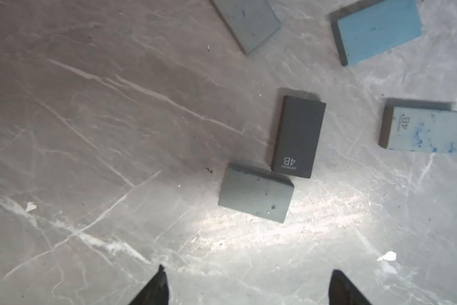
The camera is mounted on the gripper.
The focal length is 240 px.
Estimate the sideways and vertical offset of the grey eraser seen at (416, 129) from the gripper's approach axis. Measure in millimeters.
right: 101 mm and up: 33 mm
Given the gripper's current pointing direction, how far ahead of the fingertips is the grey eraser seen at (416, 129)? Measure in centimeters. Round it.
~7 cm
